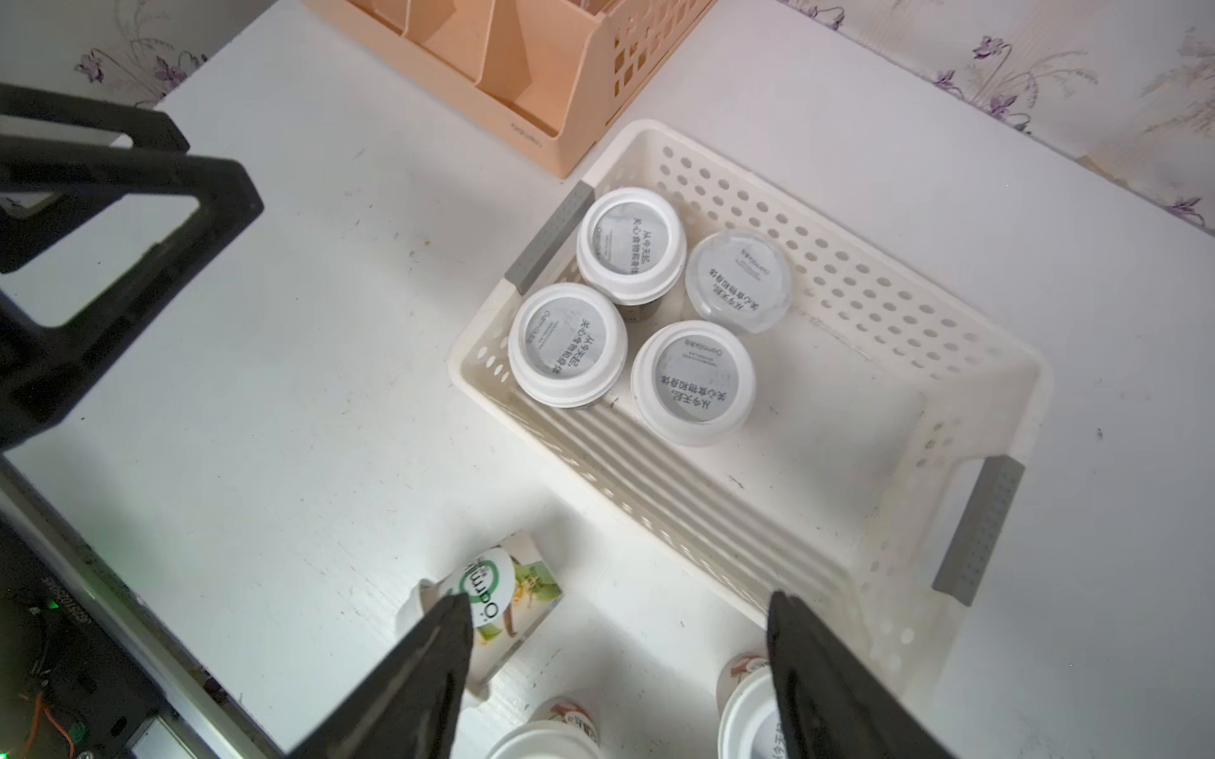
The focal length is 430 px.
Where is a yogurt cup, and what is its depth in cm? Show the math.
Location: (693, 370)
Endpoints: (636, 404), (752, 362)
Apparent size = sqrt((752 - 636)^2 + (404 - 362)^2) = 123 px
Physical size: about 7.2 cm
Distance = focal length * physical size / apparent size = 430 * 7.2 / 123 = 25.2 cm
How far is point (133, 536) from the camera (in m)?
0.300
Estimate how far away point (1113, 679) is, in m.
0.280
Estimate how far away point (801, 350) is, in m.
0.334
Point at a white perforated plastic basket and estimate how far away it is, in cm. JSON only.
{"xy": [900, 391], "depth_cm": 32.6}
